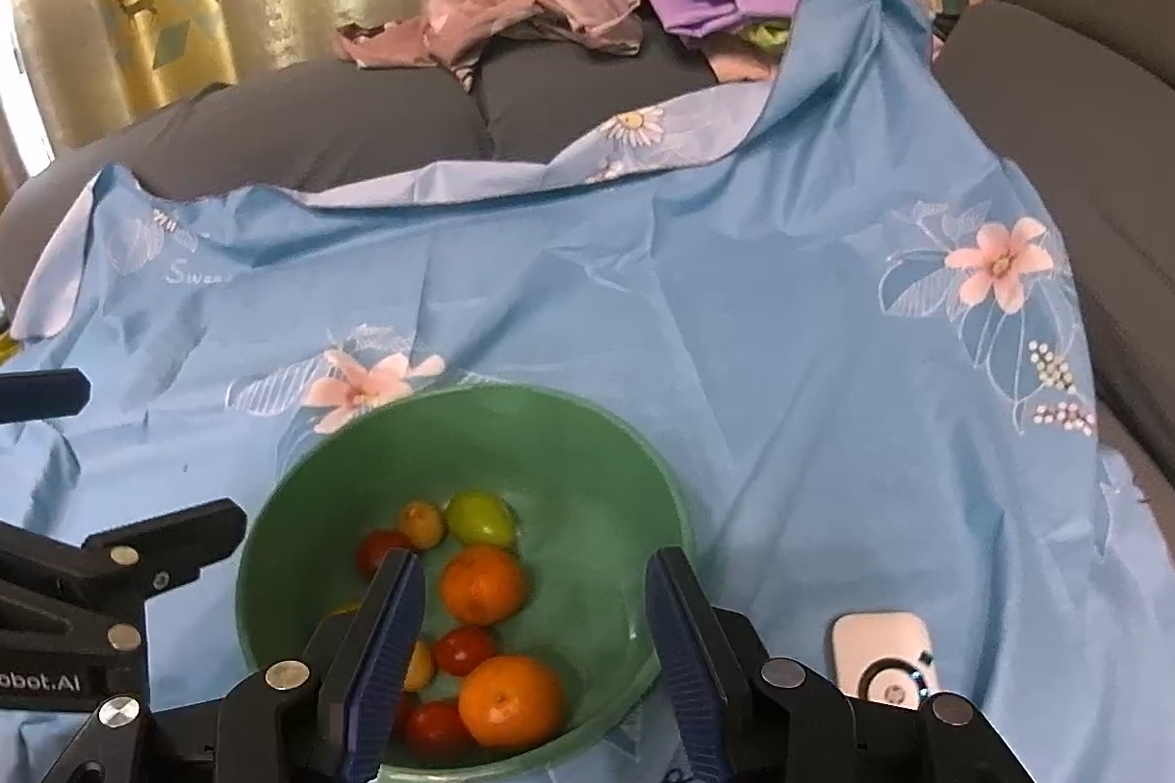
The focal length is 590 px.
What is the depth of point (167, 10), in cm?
73.5
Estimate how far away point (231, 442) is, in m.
0.412
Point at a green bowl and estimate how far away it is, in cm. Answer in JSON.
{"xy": [593, 502], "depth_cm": 31.1}
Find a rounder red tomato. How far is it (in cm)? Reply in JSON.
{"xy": [459, 649], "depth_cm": 26.3}
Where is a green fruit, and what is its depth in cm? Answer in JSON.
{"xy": [475, 515], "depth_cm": 31.3}
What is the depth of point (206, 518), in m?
0.136
